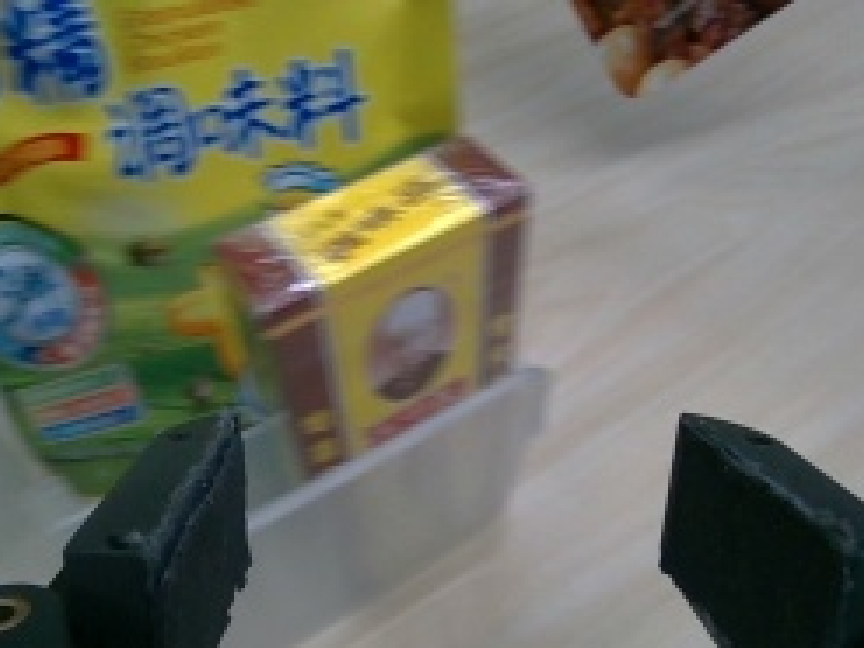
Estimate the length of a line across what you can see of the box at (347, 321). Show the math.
True span ≈ 6.0 cm
Endpoints: (254, 362), (518, 248)
Apparent span = sqrt((518 - 254)^2 + (362 - 248)^2) = 288 px
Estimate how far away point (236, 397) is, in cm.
21.9
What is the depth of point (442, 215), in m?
0.146
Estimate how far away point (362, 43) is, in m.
0.170
